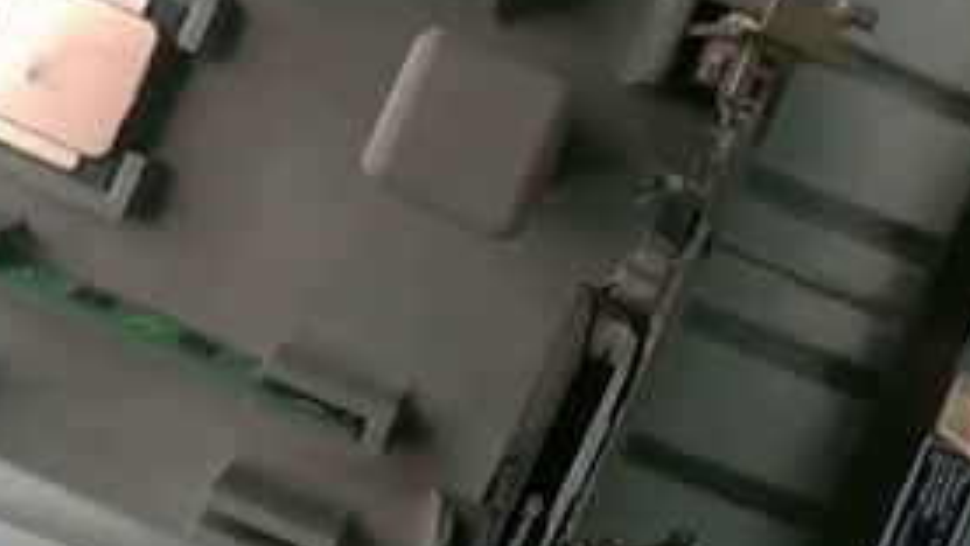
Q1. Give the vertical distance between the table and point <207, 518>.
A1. Relative to the table, the height of point <207, 518> is 2.4 centimeters.

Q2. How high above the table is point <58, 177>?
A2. Point <58, 177> is 1.9 centimeters above the table.

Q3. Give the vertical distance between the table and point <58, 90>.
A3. Measured up from the table, point <58, 90> is at 2.3 centimeters.

